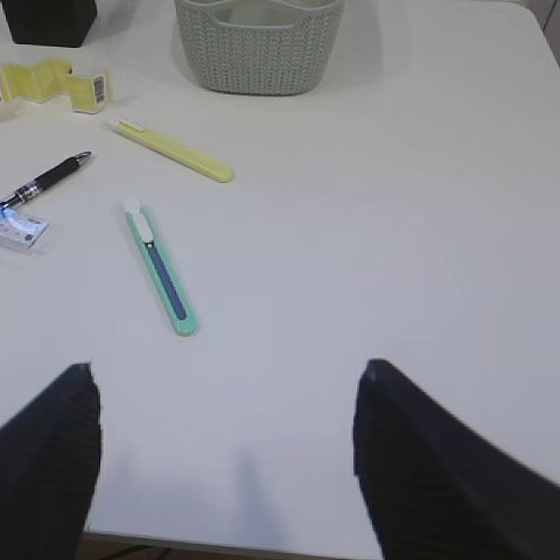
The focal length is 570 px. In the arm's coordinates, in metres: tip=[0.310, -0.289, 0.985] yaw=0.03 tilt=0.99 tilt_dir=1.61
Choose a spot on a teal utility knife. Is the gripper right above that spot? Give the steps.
Teal utility knife: pixel (151, 247)
Spot straight below the gripper: (220, 527)
Gap right in the image ≈ -0.049 m
Gap up in the image ≈ 0.188 m
Image right, in the arm's axes = (cos(yaw), sin(yaw)) = (cos(0.03), sin(0.03)) = (1.000, 0.030)
Image up, in the arm's axes = (-sin(yaw), cos(yaw)) = (-0.030, 1.000)
Move = gap right × image right + gap up × image up = -0.049 × (1.000, 0.030) + 0.188 × (-0.030, 1.000) = (-0.055, 0.187) m
New position = tip + move = (0.310, -0.289) + (-0.055, 0.187) = (0.255, -0.102) m
Distance to move = √((-0.055)² + 0.187²) = 0.195 m
Lined up (within 0.02 m)? 0.195 ≥ 0.02, so no
